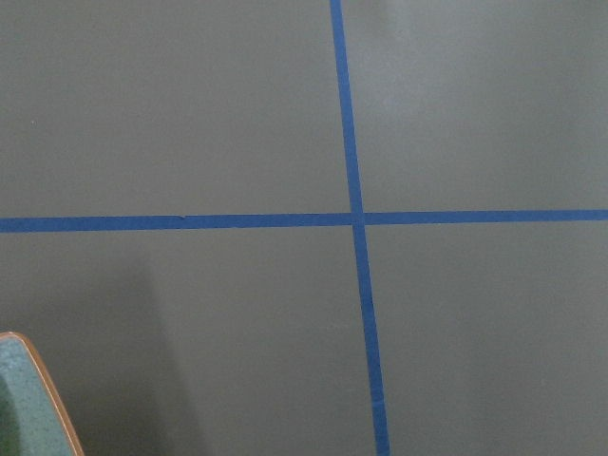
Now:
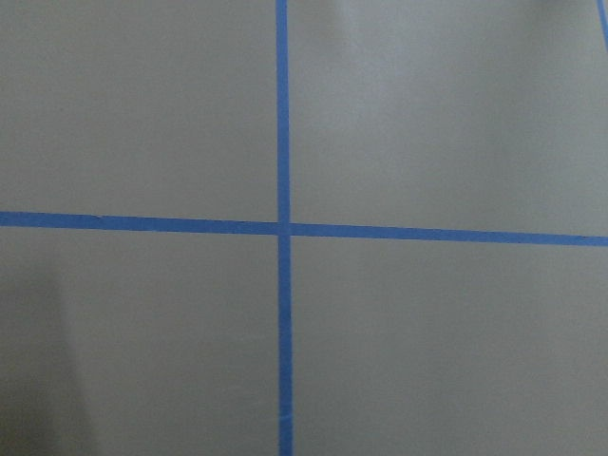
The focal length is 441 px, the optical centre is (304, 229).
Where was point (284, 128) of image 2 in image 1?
[349, 119]
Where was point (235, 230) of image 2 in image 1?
[311, 222]
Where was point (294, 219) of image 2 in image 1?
[366, 209]
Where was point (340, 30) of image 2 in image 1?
[394, 19]
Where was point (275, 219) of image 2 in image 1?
[349, 210]
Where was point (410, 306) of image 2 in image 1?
[488, 288]
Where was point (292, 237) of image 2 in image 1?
[366, 227]
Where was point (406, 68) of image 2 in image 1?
[462, 51]
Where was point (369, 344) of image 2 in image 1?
[451, 328]
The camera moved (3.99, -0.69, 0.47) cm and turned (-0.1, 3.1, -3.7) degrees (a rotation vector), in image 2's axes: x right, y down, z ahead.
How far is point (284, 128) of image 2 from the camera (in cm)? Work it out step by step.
Match in image 1: (349, 119)
Lens distortion: small
With the camera's turn undone = (349, 119) rotated by (0.1, -3.1, 3.7) degrees = (332, 121)
Parallax in x = 332 - 284 = 48 px
Pixels from centre = 332 - 304 = 28 px
Depth = (focal length * move right - pixels from centre * move ahead) / parallax = (441 * 3.99 - 28 * 0.47) / 48 = (1759.59 - 13.16) / 48 = 1746.43 / 48 = 36.4 cm
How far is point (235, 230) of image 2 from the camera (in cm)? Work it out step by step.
Match in image 1: (311, 222)
Lens distortion: small
With the camera's turn undone = (311, 222) rotated by (0.1, -3.1, 3.7) degrees = (288, 221)
Parallax in x = 288 - 235 = 53 px
Pixels from centre = 288 - 304 = -16 px
Depth = (focal length * move right - pixels from centre * move ahead) / parallax = (441 * 3.99 - (-16) * 0.47) / 53 = (1759.59 - (-7.52)) / 53 = 1767.11 / 53 = 33.3 cm
